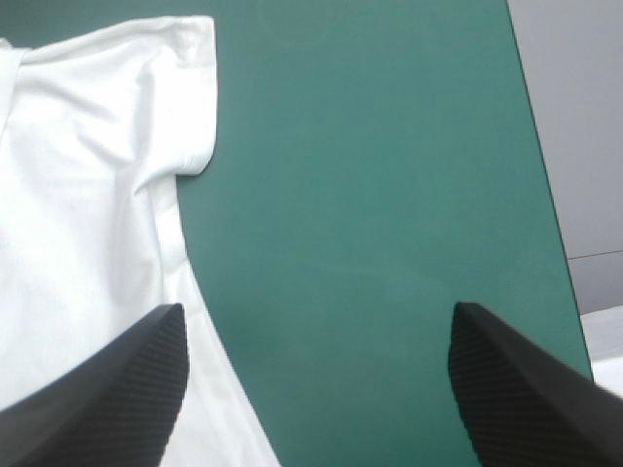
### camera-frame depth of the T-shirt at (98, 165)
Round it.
About 34 centimeters.

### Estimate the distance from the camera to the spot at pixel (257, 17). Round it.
About 39 centimeters.

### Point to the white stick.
Not in the image.

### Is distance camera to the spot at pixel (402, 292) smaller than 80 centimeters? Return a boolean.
True

